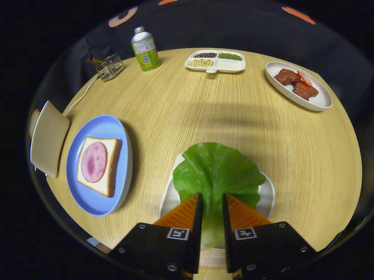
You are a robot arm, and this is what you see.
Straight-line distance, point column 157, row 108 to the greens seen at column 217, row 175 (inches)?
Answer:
Roughly 7.2in.
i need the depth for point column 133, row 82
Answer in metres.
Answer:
Roughly 0.321m.
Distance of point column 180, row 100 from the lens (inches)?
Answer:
Roughly 9.6in.
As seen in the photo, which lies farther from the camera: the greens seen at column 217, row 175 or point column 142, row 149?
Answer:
Point column 142, row 149.
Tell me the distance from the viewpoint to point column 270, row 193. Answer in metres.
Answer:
Roughly 0.128m.
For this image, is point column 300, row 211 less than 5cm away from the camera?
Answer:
No.
